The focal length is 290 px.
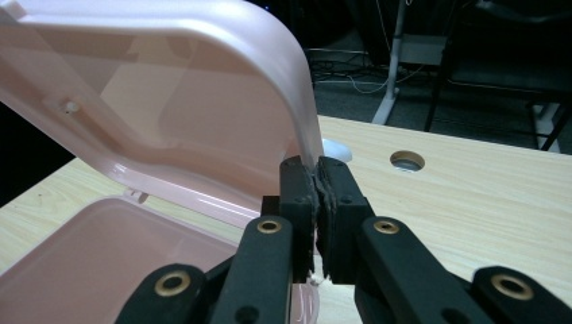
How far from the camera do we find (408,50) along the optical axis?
149.2 cm

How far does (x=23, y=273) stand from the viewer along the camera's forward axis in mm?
216

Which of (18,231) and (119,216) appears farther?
(18,231)

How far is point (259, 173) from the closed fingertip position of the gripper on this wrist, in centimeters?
7.9

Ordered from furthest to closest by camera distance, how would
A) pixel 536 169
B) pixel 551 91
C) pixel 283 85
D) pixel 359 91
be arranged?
pixel 359 91
pixel 551 91
pixel 536 169
pixel 283 85

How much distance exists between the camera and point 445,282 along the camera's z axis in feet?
0.170

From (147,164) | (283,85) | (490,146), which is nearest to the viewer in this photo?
(283,85)

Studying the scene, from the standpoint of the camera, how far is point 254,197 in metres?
0.205

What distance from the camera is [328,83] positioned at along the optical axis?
1.976m

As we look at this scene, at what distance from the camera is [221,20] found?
81 millimetres

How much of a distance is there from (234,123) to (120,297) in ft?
0.758

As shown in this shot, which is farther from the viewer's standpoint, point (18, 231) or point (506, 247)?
point (18, 231)

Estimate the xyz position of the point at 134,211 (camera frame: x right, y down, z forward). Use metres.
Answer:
(-0.130, 0.043, 0.251)

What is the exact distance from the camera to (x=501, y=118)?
150.6 centimetres

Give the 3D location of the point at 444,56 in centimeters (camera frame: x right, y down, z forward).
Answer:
(59.6, -39.6, 109.3)

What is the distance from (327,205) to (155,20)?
0.072m

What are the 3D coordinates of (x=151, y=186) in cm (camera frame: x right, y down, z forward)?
(-11.1, 2.1, 24.3)

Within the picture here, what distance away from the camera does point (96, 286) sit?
0.855 ft

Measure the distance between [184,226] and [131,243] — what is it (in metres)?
0.085

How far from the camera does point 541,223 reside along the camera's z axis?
1.117 feet

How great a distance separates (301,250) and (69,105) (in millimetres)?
208

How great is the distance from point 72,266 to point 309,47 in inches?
87.61

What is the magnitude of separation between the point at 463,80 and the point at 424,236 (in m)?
0.951

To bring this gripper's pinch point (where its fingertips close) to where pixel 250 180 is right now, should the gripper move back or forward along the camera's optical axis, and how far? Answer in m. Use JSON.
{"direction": "forward", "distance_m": 0.085}

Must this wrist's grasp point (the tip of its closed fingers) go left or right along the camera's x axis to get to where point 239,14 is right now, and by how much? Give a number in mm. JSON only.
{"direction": "left", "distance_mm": 22}

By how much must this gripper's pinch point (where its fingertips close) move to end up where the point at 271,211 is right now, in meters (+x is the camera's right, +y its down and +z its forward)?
(-0.013, 0.008, -0.026)

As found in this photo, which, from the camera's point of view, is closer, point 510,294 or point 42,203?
point 510,294
